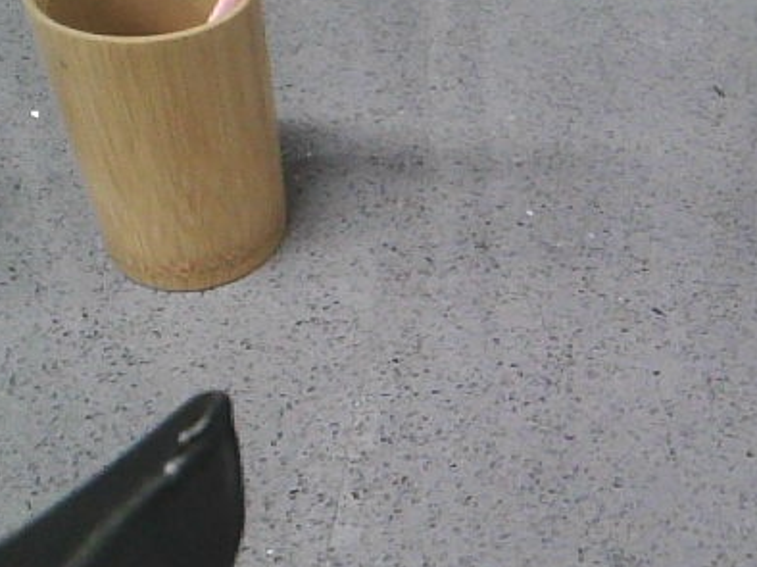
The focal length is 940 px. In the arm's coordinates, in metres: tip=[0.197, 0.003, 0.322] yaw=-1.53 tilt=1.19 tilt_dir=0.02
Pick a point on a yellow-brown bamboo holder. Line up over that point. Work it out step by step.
Yellow-brown bamboo holder: pixel (162, 110)
Spot straight below the gripper: below the image
Error right in the image ≈ -0.122 m
Error up in the image ≈ 0.203 m
Image right, in the arm's axes = (cos(yaw), sin(yaw)) = (cos(-1.53), sin(-1.53)) = (0.041, -0.999)
Image up, in the arm's axes = (-sin(yaw), cos(yaw)) = (0.999, 0.041)
Move = error right * image right + error up * image up = -0.122 * (0.041, -0.999) + 0.203 * (0.999, 0.041) = (0.198, 0.130) m
New position = tip + move = (0.197, 0.003) + (0.198, 0.130) = (0.395, 0.133) m
Distance to move = sqrt(0.198^2 + 0.130^2) = 0.237 m
Lined up already (within 0.02 m)? 0.237 >= 0.02, so no
